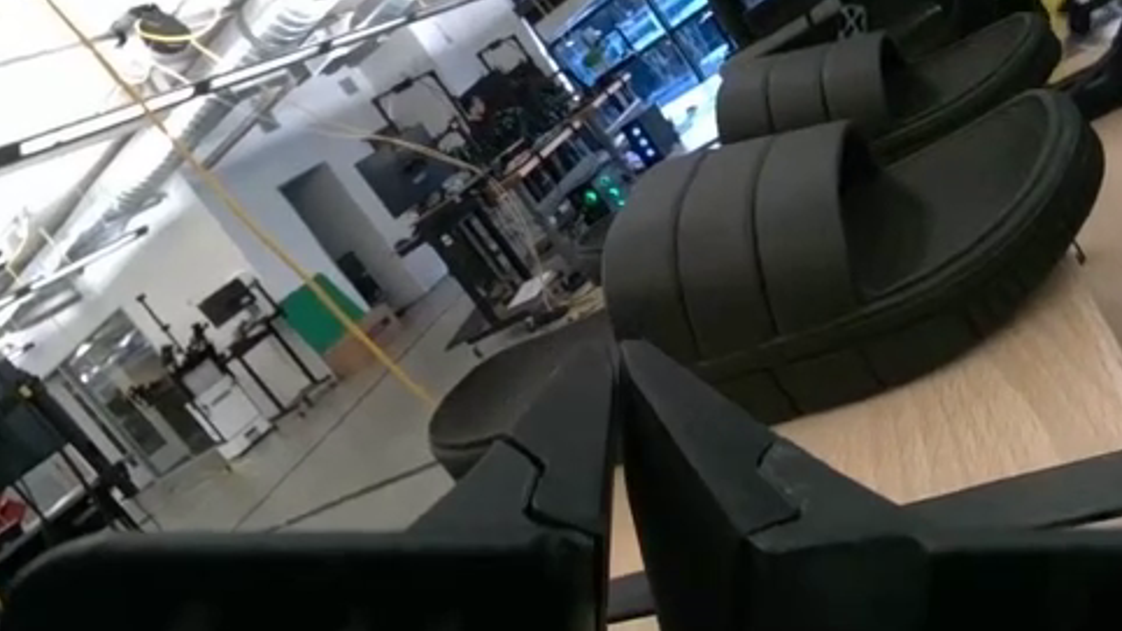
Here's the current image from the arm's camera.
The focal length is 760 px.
Figure out the length of the dark slide near (813, 268).
11.6 cm.

At what distance from the camera does the dark slide near (813, 268) appear?
18.1 cm.

